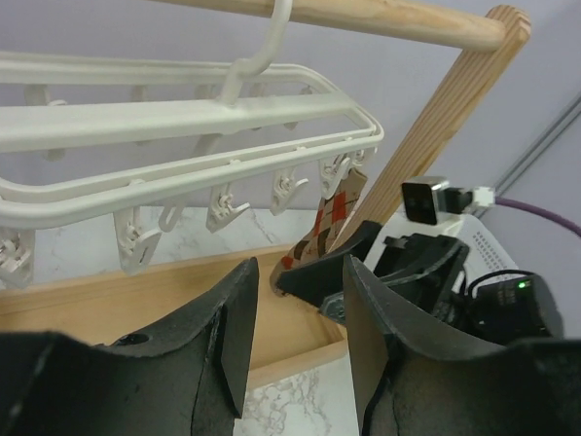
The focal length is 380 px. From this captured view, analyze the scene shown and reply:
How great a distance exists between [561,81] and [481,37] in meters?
0.639

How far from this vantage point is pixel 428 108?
43.1cm

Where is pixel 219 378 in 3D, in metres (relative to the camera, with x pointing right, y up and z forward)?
(-0.016, -0.036, 0.085)

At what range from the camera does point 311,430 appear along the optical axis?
0.608 metres

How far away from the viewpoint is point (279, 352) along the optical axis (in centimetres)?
67.4

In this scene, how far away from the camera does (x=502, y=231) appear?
1.035 meters

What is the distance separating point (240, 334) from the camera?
0.363 ft

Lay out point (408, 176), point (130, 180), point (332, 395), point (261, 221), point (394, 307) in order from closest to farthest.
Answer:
point (394, 307) → point (130, 180) → point (408, 176) → point (332, 395) → point (261, 221)

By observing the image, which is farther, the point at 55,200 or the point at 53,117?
the point at 53,117

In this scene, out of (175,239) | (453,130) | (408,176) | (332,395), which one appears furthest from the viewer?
(175,239)

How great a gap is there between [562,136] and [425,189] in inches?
30.87

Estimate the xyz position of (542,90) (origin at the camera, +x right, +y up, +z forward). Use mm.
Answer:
(549, 279, 802)

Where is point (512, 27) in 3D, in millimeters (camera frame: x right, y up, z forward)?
(200, 172, 333)

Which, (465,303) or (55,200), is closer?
(55,200)

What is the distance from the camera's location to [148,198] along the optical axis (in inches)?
8.12

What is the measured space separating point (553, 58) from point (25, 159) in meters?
1.024

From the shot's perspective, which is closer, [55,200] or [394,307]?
[394,307]

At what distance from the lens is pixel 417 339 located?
7.2cm

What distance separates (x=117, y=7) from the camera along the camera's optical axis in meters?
0.518

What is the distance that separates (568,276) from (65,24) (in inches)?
43.12

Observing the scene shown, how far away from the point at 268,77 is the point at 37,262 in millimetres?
557

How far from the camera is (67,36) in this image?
0.533 metres

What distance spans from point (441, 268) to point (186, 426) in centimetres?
25.9
